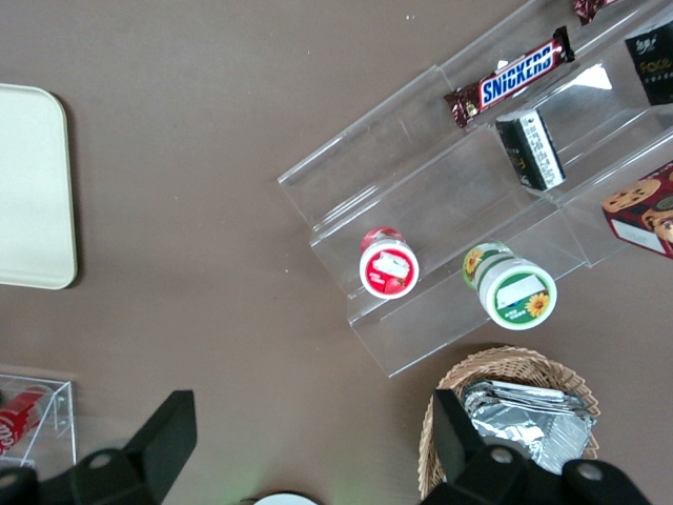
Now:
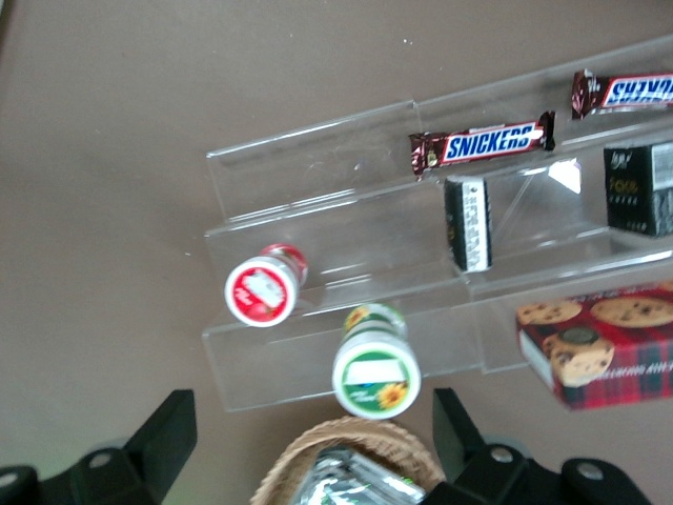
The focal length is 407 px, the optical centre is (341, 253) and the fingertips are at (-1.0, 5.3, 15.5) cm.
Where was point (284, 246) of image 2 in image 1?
[380, 229]
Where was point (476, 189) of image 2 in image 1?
[533, 119]
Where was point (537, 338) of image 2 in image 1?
[634, 217]
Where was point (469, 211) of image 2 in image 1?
[533, 139]
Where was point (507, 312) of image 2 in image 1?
[590, 211]
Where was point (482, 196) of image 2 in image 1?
[539, 122]
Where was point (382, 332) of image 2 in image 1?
[511, 259]
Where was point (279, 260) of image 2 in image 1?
[391, 239]
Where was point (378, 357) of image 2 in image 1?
[517, 278]
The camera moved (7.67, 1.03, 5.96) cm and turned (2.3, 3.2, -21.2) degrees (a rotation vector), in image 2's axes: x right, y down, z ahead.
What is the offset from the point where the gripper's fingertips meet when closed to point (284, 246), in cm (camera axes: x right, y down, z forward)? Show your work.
In image 1: (380, 229)
Lens distortion: small
Corrected for the turn = (380, 229) rotated by (-2.3, -3.2, 21.2) degrees = (361, 257)
Shift in x = 361 - 284 = 77 px
Pixels from centre = 361 - 341 = 20 px
Depth = (focal length × move right - pixels from centre × move ahead) / shift = (407 × 7.67 - 20 × 5.96) / 77 = (3121.69 - 119.2) / 77 = 3002.49 / 77 = 39.0 cm
Right of the camera = (x - centre x) × depth / focal length = (284 - 341) × 39.0 / 407 = -5.5 cm
Down from the camera = (y - centre y) × depth / focal length = (246 - 253) × 39.0 / 407 = -0.7 cm
From the fingertips = (right, down, depth) - fingertips = (-5.5, -0.7, 39.0) - (-1.0, 5.3, 15.5) = (-4.5, -6.0, 23.5) cm
Between the fingers? no
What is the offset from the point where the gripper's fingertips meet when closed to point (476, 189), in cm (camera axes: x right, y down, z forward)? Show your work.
In image 1: (533, 119)
Lens distortion: small
Corrected for the turn = (533, 119) rotated by (-2.3, -3.2, 21.2) degrees = (536, 211)
Shift in x = 536 - 476 = 60 px
Pixels from centre = 536 - 341 = 195 px
Depth = (focal length × move right - pixels from centre × move ahead) / shift = (407 × 7.67 - 195 × 5.96) / 60 = (3121.69 - 1162.2) / 60 = 1959.49 / 60 = 32.7 cm
Right of the camera ≈ 11.0 cm
Down from the camera ≈ -5.1 cm
From the fingertips = (right, down, depth) - fingertips = (11.0, -5.1, 32.7) - (-1.0, 5.3, 15.5) = (12.0, -10.4, 17.2) cm
Between the fingers? no
